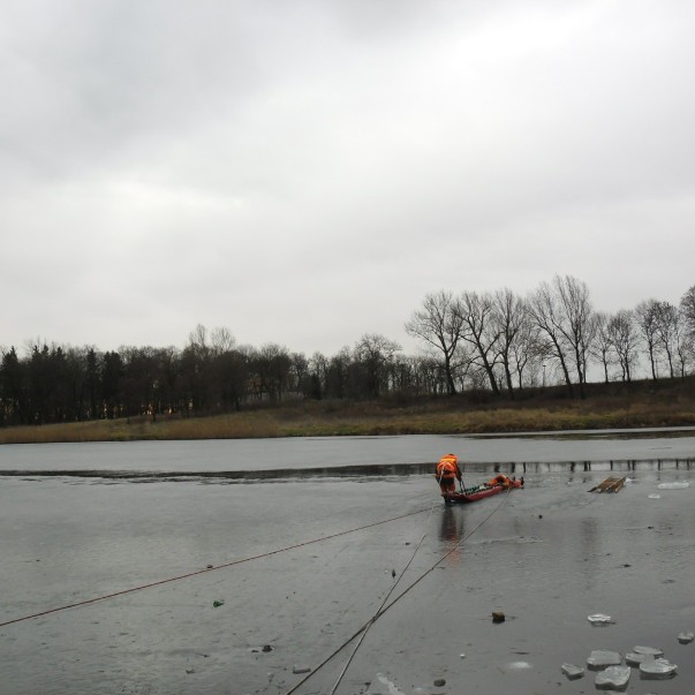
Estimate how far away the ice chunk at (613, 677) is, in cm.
480.5
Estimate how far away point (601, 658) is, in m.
5.145
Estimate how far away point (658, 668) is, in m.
4.914
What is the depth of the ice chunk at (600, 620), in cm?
604.7
